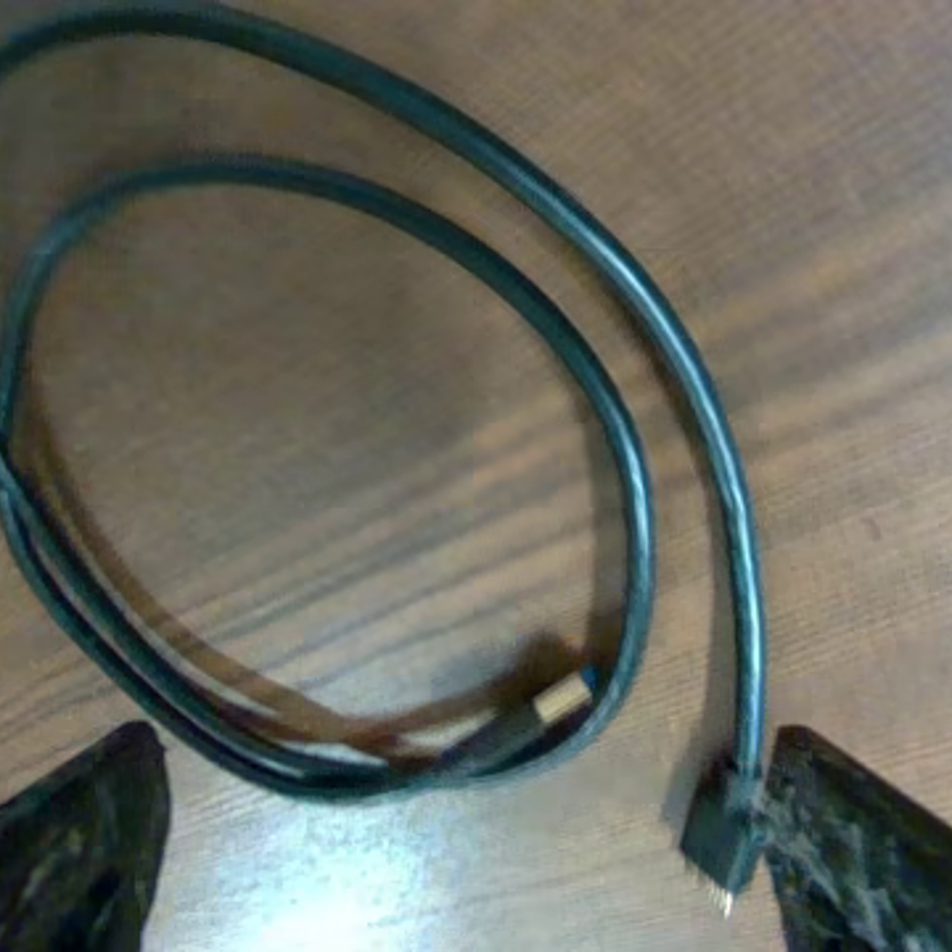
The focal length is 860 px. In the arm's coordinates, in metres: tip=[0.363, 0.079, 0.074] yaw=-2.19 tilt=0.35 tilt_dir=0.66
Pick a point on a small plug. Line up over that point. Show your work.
Small plug: pixel (723, 844)
Spot straight below the gripper: (608, 521)
Offset right in the picture ≈ 0.029 m
Offset up in the picture ≈ -0.070 m
Picture right, in the arm's axes = (cos(yaw), sin(yaw)) = (cos(-2.19), sin(-2.19)) = (-0.580, -0.814)
Picture up, in the arm's axes = (-sin(yaw), cos(yaw)) = (0.814, -0.580)
Move = offset right · picture right + offset up · picture up = 0.029 · (-0.580, -0.814) + (-0.070) · (0.814, -0.580) = (-0.074, 0.017) m
Goal = tip + move = (0.363, 0.079) + (-0.074, 0.017) = (0.289, 0.096) m
Distance to move = √((-0.074)² + 0.017²) = 0.076 m
Lined up before moving (within 0.02 m)? 0.076 ≥ 0.02, so no
